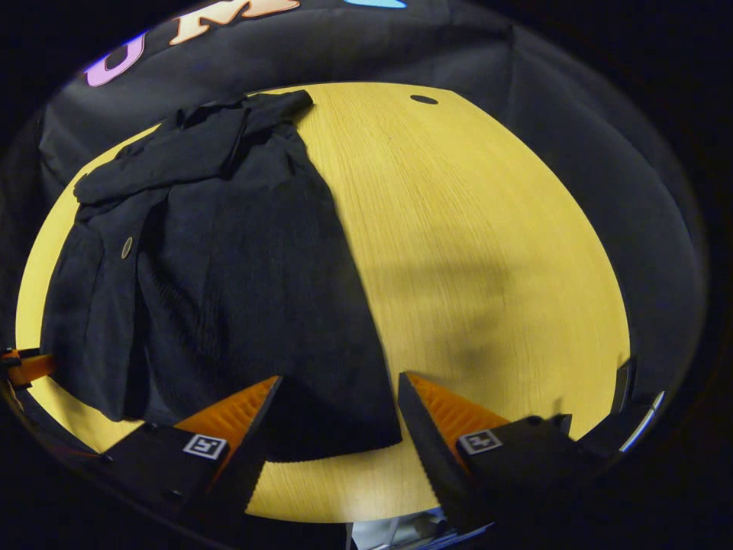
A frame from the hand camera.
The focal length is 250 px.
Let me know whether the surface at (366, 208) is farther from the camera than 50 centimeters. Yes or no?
no
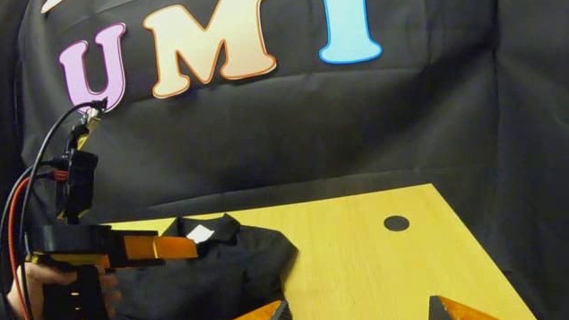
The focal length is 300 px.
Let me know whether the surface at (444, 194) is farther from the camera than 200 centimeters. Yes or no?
no
